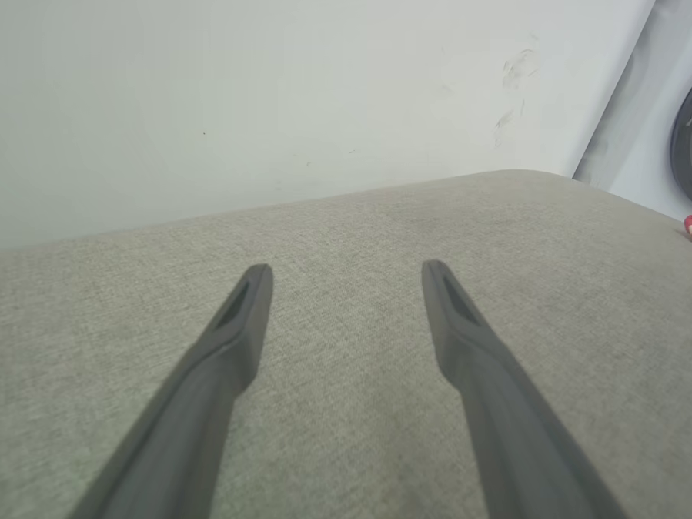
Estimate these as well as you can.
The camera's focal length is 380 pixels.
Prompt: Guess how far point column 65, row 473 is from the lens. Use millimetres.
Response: 108 mm

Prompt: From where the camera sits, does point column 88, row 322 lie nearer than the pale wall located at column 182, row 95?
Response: yep

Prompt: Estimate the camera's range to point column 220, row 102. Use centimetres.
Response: 38.3 cm

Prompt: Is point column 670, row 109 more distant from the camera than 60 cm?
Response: yep

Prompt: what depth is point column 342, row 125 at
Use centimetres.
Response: 48.5 cm

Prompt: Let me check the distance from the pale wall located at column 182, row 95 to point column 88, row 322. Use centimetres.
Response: 27.4 cm

